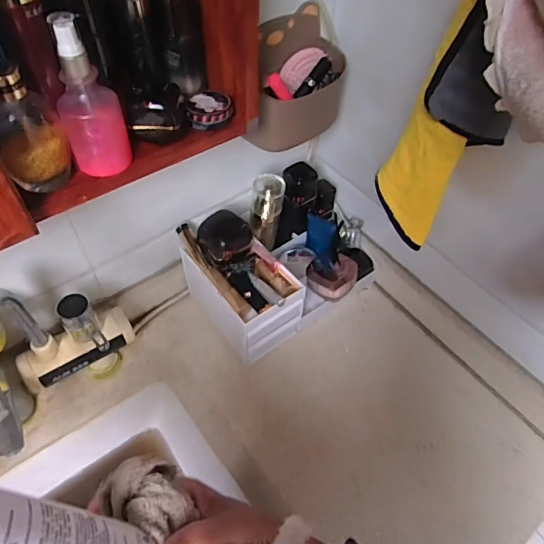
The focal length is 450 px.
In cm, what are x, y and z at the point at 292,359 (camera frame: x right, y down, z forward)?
(3.1, 13.6, 70.2)

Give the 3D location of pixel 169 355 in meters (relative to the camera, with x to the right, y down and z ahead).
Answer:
(-0.162, 0.131, 0.709)

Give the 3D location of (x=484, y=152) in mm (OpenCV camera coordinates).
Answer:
(264, -149, 565)

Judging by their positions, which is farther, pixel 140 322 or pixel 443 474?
pixel 140 322

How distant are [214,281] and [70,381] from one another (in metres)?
0.265

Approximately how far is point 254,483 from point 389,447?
7.65 inches

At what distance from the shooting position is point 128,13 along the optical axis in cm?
42.3

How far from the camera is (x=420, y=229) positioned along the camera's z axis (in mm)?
536

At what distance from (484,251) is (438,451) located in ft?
0.928

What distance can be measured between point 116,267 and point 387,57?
47.8cm

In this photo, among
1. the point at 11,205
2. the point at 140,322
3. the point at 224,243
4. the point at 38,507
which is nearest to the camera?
the point at 38,507

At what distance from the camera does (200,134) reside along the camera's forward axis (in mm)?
480

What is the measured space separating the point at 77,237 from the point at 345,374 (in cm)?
43.4

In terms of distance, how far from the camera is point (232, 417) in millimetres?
649

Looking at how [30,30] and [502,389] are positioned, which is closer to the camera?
[30,30]

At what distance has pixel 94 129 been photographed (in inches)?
15.65

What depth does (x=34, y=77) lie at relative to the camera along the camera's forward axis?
1.276 ft

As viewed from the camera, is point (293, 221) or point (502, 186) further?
point (293, 221)

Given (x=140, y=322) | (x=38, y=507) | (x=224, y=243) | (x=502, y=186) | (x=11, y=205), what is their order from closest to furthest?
(x=38, y=507) → (x=11, y=205) → (x=502, y=186) → (x=224, y=243) → (x=140, y=322)

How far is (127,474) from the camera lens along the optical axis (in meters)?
0.304

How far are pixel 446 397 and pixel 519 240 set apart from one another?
0.256 m

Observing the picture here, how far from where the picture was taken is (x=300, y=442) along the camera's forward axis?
2.056 ft

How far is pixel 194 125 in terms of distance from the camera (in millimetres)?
482
